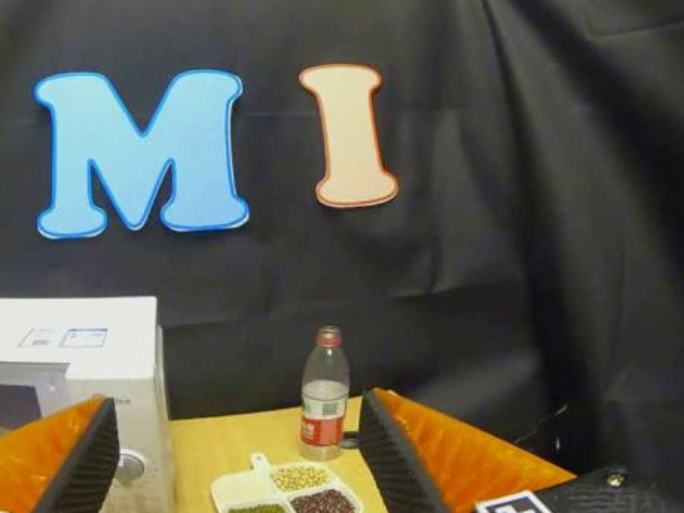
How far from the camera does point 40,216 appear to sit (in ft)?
2.075

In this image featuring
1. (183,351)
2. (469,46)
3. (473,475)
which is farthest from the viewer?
(469,46)

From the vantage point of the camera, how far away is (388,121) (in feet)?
2.866

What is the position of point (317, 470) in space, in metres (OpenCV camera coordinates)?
(-0.016, 0.318, 0.569)

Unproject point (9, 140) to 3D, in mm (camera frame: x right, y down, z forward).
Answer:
(-520, -202, 599)

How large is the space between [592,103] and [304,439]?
32.73 inches

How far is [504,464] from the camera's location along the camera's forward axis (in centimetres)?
11.1

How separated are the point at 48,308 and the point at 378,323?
0.565 meters

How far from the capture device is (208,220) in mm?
750

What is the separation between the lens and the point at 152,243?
714mm

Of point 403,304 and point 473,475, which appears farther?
point 403,304

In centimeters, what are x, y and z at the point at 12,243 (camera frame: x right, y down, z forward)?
(-50.8, -1.1, 61.5)

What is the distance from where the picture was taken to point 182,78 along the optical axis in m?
0.715

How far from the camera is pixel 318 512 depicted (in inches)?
18.79

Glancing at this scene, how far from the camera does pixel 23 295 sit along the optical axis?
627 mm

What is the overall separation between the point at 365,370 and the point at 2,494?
32.48 inches

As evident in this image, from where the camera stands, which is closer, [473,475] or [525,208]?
[473,475]

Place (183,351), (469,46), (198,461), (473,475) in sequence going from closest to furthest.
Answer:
(473,475) → (198,461) → (183,351) → (469,46)

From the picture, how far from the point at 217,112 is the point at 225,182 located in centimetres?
13.7

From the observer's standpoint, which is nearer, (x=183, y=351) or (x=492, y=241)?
(x=183, y=351)

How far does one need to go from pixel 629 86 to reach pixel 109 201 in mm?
941

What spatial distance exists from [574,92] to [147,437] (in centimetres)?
95.5

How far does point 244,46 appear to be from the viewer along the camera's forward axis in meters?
0.757
